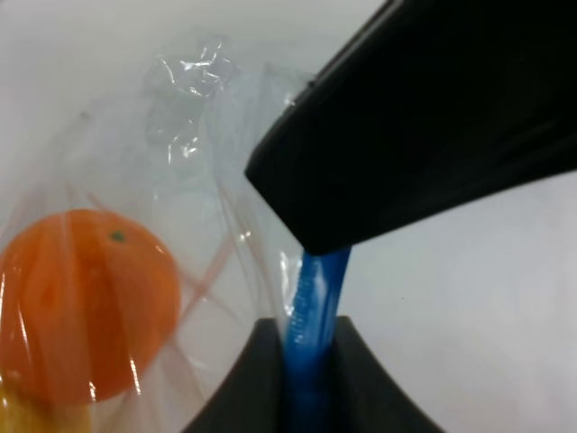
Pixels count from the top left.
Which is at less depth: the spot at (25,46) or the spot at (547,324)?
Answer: spot at (547,324)
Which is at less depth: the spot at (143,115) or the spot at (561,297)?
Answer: spot at (561,297)
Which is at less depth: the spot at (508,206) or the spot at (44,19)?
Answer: spot at (508,206)
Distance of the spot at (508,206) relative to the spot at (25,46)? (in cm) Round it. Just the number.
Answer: 34
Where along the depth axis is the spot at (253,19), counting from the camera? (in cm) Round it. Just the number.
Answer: 37
